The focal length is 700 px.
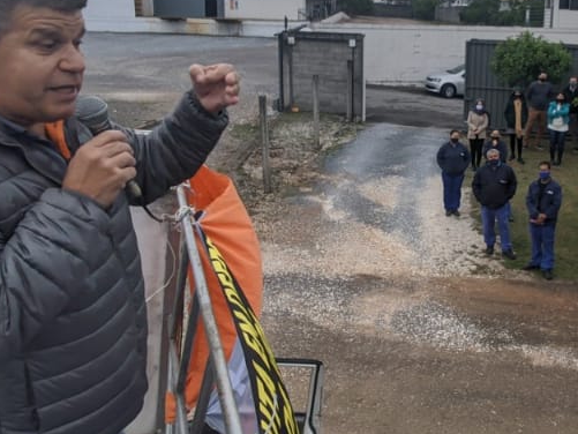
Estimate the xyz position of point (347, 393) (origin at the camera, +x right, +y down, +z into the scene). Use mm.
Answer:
(603, 1654, 6884)

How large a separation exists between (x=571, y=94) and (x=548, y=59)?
1.59 meters

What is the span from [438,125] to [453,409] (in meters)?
12.9

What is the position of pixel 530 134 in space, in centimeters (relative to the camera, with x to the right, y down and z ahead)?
(565, -191, 1557)

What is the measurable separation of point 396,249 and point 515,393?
3.89m

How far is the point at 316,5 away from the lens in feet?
172

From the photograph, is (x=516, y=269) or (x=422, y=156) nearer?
(x=516, y=269)

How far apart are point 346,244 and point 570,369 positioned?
424 cm

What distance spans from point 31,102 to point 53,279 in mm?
468

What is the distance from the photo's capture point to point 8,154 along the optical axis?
6.09ft

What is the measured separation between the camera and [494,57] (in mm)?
16315

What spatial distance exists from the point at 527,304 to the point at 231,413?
7.67 meters

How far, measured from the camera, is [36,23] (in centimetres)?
178

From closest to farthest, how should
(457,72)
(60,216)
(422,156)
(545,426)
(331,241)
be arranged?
1. (60,216)
2. (545,426)
3. (331,241)
4. (422,156)
5. (457,72)

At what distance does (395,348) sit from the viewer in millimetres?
7685

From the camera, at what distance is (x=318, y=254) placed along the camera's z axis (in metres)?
10.2

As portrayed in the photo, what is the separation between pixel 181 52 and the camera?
3188cm

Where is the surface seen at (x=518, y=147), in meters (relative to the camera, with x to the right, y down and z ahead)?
(4.99, -1.49, 14.53)

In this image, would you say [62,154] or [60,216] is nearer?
[60,216]

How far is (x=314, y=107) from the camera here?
1747cm

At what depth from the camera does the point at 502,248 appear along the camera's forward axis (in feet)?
33.0

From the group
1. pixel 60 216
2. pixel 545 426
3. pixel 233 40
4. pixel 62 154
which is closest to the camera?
pixel 60 216

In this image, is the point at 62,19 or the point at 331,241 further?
the point at 331,241
